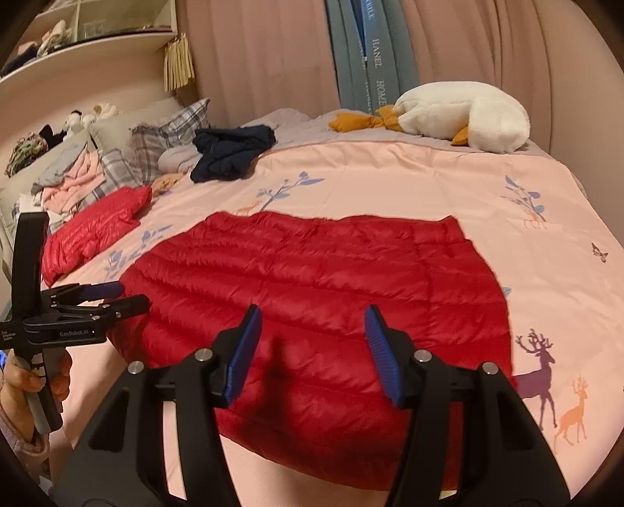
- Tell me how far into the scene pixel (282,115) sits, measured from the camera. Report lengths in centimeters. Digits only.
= 126.7
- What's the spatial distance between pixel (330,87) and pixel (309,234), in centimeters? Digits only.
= 126.8
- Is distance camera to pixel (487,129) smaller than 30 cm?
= no
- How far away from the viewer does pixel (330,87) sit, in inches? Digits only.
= 44.8
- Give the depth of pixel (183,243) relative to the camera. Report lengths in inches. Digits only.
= 10.9
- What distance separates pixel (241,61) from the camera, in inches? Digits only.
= 45.3
